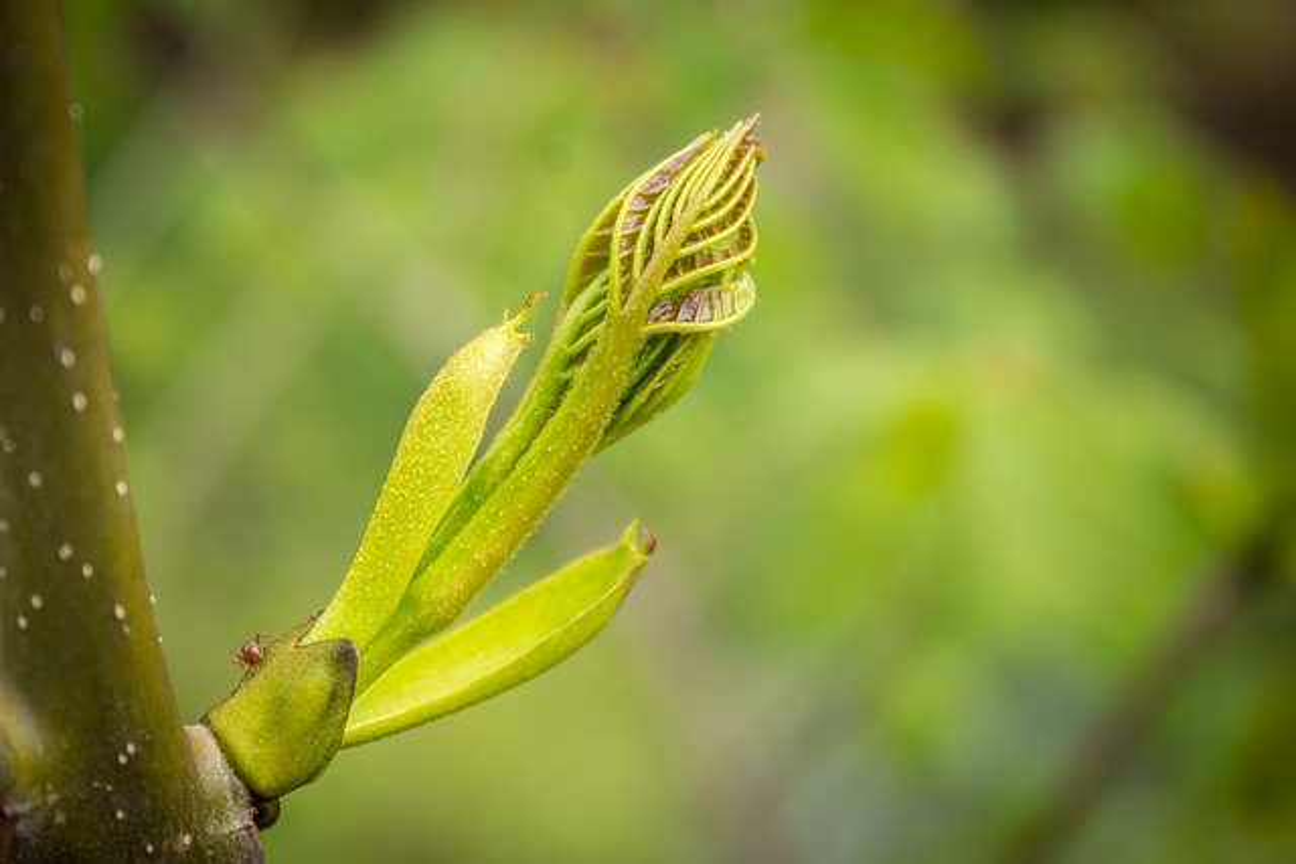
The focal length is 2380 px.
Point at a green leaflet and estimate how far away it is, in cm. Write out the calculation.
Location: (424, 482)
Edges: (343, 636), (533, 296)
Size in pixels = sqrt((533 - 343)^2 + (636 - 296)^2) = 389 px
Physical size ≈ 2.5 cm
Depth = focal length * physical size / size in pixels = 2380 * 2.5 / 389 = 15.3 cm
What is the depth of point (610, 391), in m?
0.151
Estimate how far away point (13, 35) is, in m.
0.125
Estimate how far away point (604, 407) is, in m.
0.151
